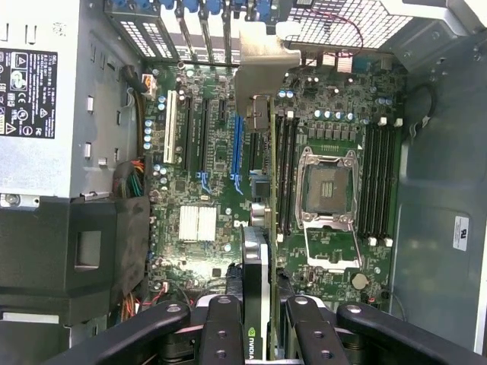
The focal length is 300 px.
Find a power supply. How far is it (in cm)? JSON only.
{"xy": [46, 99], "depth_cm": 22.1}
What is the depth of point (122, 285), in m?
0.286
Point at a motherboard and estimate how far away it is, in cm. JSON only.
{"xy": [198, 229], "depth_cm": 37.0}
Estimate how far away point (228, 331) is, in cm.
8.5
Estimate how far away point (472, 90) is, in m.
0.261
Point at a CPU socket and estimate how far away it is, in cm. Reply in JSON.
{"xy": [329, 186], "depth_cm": 37.5}
